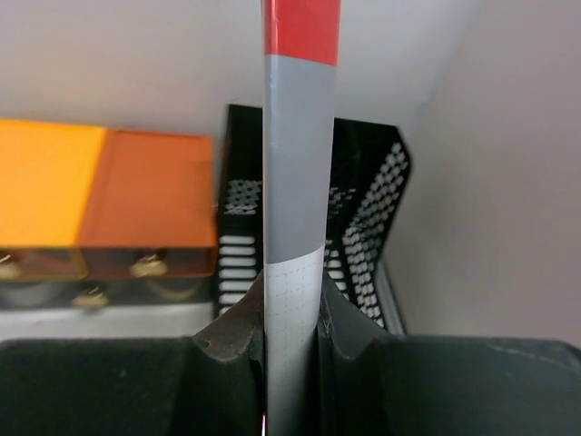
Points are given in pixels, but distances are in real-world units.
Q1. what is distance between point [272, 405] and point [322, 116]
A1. 0.071 meters.

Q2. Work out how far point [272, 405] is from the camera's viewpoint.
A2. 0.090 meters.

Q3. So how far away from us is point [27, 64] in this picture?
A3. 0.492 meters.

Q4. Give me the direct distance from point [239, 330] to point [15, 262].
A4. 0.459 meters.

